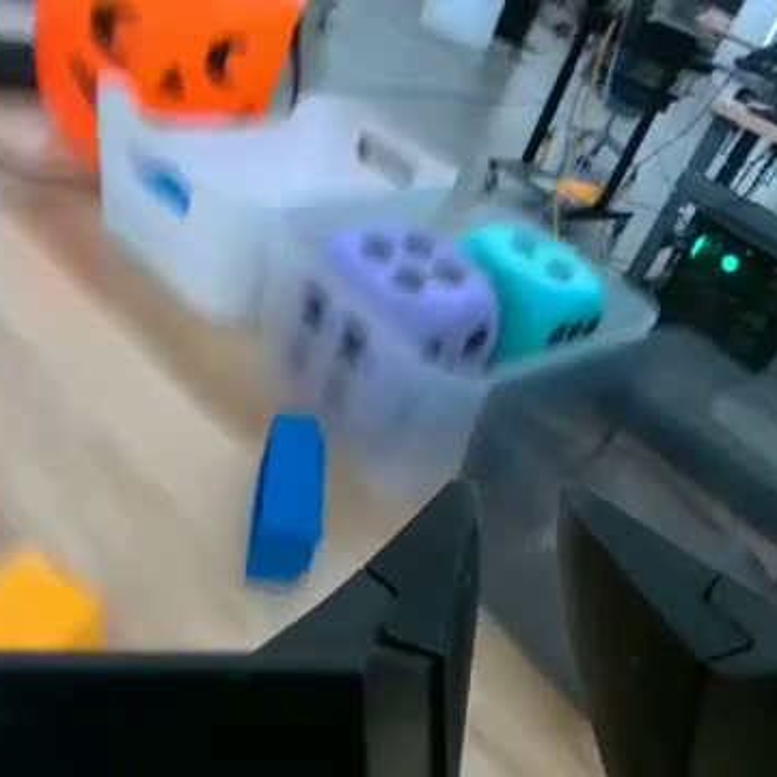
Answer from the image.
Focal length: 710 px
Question: Were this image turned on its side clockwise, would the purple die at (406, 268) be shown above or below the yellow brick at (18, 607)?
[a] below [b] above
Answer: a

Question: Would the yellow brick at (18, 607) have a smaller row number than the purple die at (406, 268) in an image array where row 0 is the top?
[a] yes [b] no
Answer: b

Question: Does reaching the purple die at (406, 268) with the camera take a longer move than reaching the yellow brick at (18, 607)?
[a] no [b] yes
Answer: b

Question: If the purple die at (406, 268) is tapped gently on its right side as the camera sees it, so it shifts a bit, are the yellow brick at (18, 607) and the purple die at (406, 268) closer together or further apart afterwards?
[a] further apart [b] closer together
Answer: b

